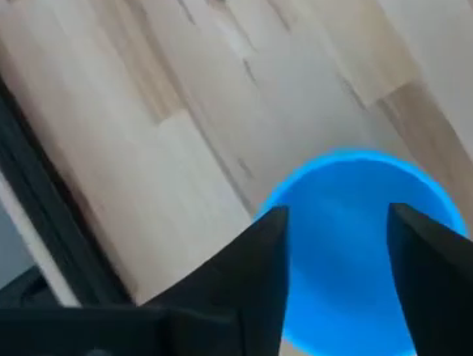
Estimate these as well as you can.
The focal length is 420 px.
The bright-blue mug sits 9.4 centimeters from the gripper's fingertips.
